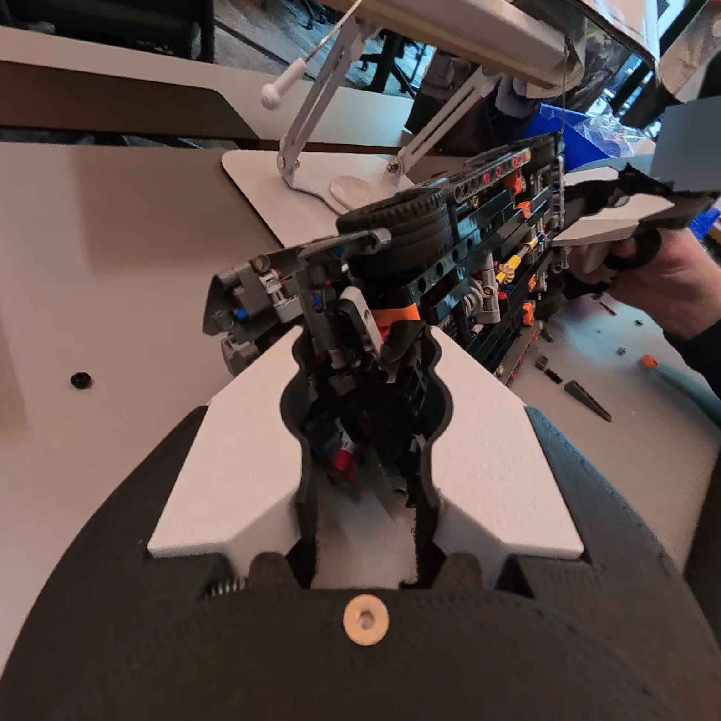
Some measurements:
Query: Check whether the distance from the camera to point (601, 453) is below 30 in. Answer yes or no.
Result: Yes.
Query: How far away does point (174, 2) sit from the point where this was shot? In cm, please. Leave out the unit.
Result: 94.7
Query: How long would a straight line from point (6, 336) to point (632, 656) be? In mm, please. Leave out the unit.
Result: 256
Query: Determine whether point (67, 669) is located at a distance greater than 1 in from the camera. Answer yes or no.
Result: Yes.
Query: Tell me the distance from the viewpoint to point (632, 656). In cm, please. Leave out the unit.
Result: 4.7
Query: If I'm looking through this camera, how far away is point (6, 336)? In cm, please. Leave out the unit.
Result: 18.5
